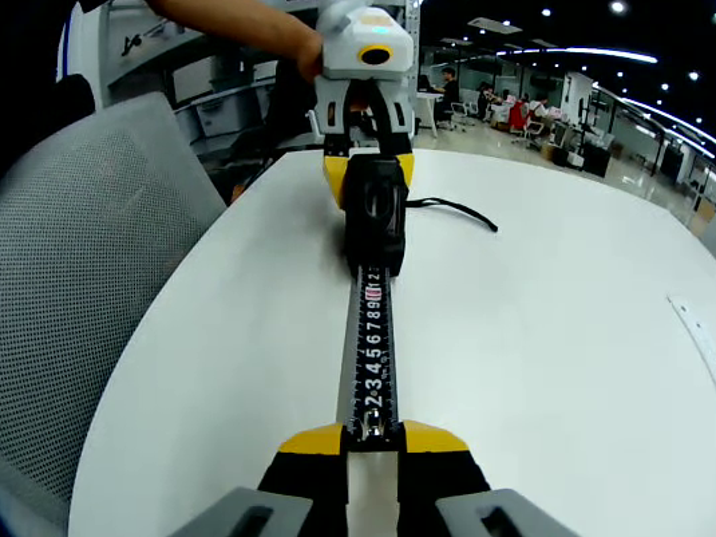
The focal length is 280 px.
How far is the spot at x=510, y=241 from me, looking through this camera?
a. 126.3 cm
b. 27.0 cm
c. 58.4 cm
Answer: b.
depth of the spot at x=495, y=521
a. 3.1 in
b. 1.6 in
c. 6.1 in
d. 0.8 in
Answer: b.
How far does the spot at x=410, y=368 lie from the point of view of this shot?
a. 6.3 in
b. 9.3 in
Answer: a.
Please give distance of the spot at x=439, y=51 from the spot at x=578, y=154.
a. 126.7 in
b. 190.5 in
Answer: a.
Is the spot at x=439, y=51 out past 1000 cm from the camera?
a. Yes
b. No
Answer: b.
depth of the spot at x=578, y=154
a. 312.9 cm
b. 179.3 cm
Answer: a.
